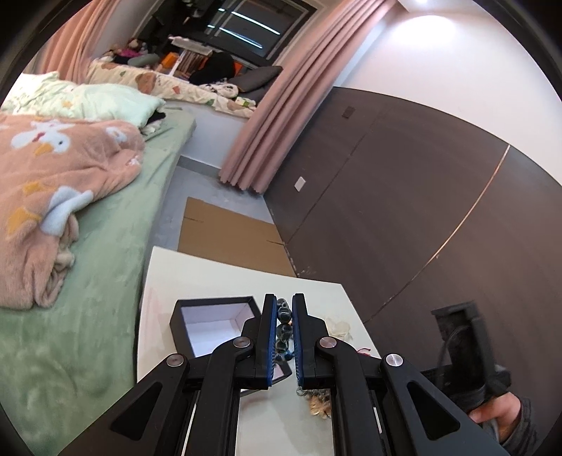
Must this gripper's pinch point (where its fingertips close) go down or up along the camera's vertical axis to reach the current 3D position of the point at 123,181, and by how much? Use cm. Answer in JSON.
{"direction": "up", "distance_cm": 17.1}

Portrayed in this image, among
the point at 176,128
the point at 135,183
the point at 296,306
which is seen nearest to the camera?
the point at 296,306

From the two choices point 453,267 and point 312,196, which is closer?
point 453,267

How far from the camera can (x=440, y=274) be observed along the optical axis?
1.967 ft

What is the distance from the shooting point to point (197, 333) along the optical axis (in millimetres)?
247

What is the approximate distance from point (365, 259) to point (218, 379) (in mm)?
929

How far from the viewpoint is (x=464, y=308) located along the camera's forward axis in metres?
0.139

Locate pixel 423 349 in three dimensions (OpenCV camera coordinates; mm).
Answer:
(489, 370, 572)

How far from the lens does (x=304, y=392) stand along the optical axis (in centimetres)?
25.5

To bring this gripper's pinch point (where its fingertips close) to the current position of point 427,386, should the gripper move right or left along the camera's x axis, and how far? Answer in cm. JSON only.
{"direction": "right", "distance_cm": 4.8}

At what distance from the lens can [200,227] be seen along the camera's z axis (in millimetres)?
1140

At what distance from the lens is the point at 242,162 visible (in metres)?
1.549

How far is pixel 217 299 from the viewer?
0.243m

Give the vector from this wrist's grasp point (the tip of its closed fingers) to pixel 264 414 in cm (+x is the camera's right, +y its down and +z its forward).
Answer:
(-2.2, 17.5, 7.3)

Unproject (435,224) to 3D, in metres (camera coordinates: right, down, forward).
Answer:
(0.566, -0.071, 0.655)

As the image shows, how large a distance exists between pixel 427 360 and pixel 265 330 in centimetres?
77.2

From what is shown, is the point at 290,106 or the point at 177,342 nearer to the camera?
the point at 177,342

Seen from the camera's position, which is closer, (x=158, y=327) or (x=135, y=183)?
(x=158, y=327)

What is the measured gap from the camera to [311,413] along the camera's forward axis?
9.09 inches

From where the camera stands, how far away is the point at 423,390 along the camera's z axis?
0.047 m

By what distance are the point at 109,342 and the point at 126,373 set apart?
0.041 meters

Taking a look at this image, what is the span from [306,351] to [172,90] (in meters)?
1.746

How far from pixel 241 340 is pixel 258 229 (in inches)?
54.77

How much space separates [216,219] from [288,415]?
47.56 inches

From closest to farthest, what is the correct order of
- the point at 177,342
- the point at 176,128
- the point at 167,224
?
the point at 177,342 < the point at 176,128 < the point at 167,224

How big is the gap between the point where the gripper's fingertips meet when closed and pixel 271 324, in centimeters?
3.8

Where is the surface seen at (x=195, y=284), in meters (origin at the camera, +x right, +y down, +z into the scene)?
(-0.134, 0.062, 0.309)
